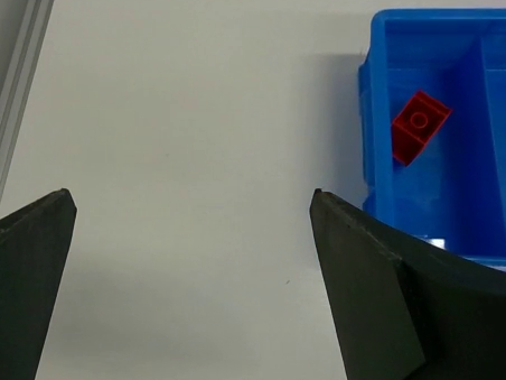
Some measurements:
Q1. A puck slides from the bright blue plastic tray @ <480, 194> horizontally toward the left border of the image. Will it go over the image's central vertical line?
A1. yes

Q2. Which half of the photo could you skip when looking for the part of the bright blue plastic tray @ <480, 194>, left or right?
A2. left

